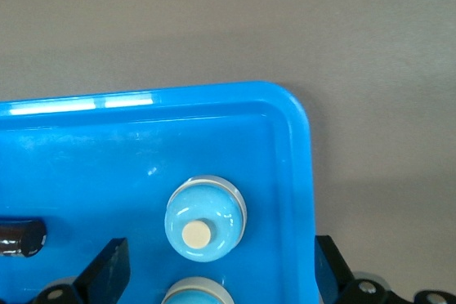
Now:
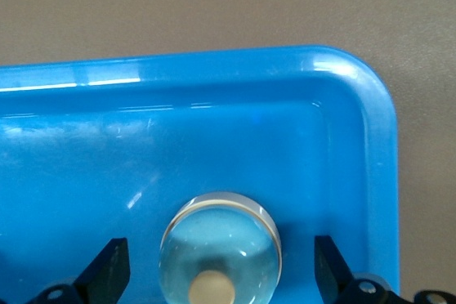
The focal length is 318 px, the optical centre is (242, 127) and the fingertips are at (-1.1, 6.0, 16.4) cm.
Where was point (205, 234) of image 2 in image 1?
[194, 201]
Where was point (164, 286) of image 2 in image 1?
[168, 233]
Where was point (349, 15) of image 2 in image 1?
[288, 56]
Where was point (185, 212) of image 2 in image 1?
[183, 187]
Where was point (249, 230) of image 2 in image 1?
[222, 198]
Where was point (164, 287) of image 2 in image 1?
[168, 233]
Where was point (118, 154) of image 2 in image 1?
[137, 150]
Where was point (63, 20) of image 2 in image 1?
[98, 61]
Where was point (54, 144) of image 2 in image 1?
[95, 144]
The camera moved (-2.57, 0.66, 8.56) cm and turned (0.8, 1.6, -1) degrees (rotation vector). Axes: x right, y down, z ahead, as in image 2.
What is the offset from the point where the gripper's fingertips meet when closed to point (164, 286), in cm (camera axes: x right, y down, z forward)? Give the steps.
Same point in image 1: (168, 233)
Lens distortion: small
With the camera's turn undone = (168, 233) rotated by (-0.8, -1.6, 1) degrees = (156, 237)
Disparity in y = 237 − 286 = -49 px
Pixels from centre = 237 − 127 = 110 px
Depth = (focal length × move down − pixels from centre × move ahead) ÷ disparity = (318 × 0.66 − 110 × 8.56) ÷ (-49) = (209.88 − 941.6) ÷ (-49) = -731.72 ÷ (-49) = 14.9 cm
Right of the camera ≈ -3.7 cm
Down from the camera ≈ 7.6 cm
Offset = (right, down, depth) − fingertips = (-3.7, 7.6, 14.9) − (-1.1, 6.0, 16.4) = (-2.6, 1.6, -1.5) cm
Between the fingers? maybe
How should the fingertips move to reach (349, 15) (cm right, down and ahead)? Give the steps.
Same point in image 1: (288, 56)
Lens distortion: small
With the camera's turn undone = (288, 56) rotated by (-0.8, -1.6, 1) degrees = (280, 62)
Disparity in x = 280 − 349 = -69 px
Pixels from centre = 280 − 242 = 38 px
Depth = (focal length × move right − pixels from centre × move ahead) ÷ disparity = (318 × (-2.57) − 38 × 8.56) ÷ (-69) = (-817.26 − 325.28) ÷ (-69) = -1142.54 ÷ (-69) = 16.6 cm
Right of the camera = (x − centre x) × depth ÷ focal length = (349 − 242) × 16.6 ÷ 318 = 5.6 cm
Down from the camera = (y − centre y) × depth ÷ focal length = (15 − 127) × 16.6 ÷ 318 = -5.8 cm
Offset = (right, down, depth) − fingertips = (5.6, -5.8, 16.6) − (-1.1, 6.0, 16.4) = (6.7, -11.8, 0.2) cm
Between the fingers? no
